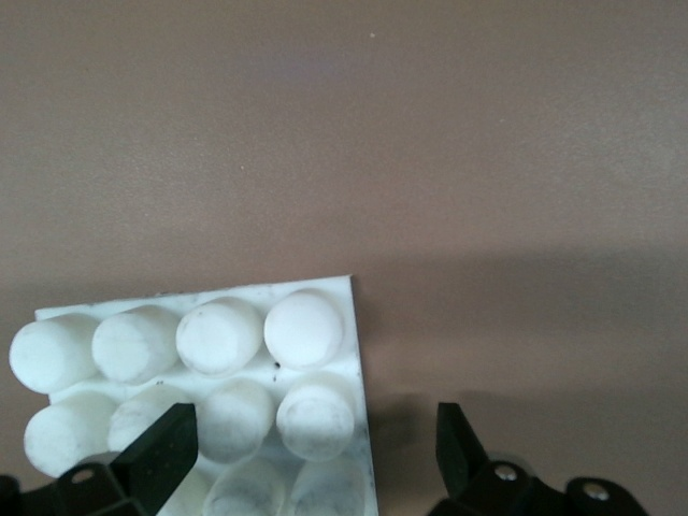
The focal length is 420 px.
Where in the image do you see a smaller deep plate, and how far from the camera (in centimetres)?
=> no smaller deep plate visible
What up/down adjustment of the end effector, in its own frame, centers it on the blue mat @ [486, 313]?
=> not in frame
